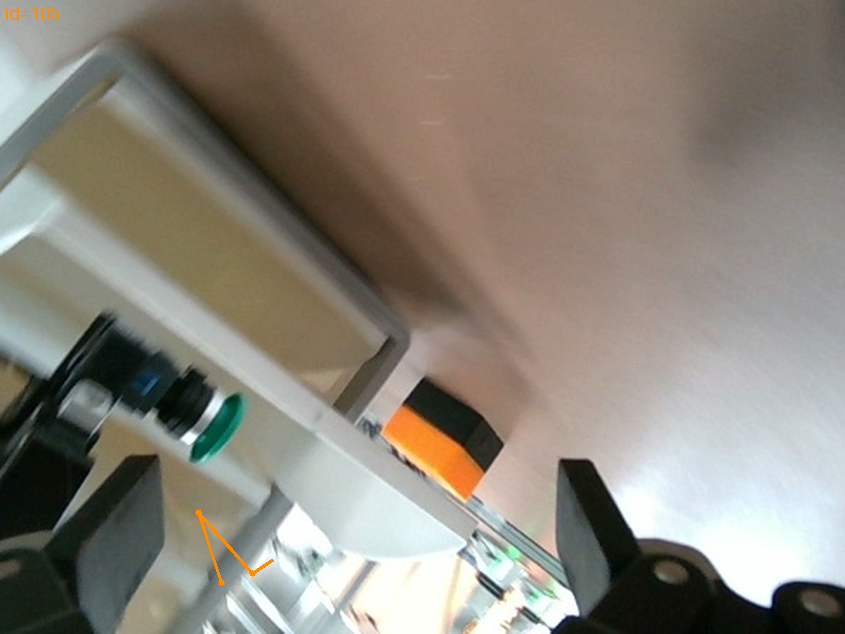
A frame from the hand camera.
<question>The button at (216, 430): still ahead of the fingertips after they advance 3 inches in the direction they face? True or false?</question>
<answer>True.</answer>
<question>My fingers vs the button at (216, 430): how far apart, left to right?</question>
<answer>3.2 inches left.</answer>
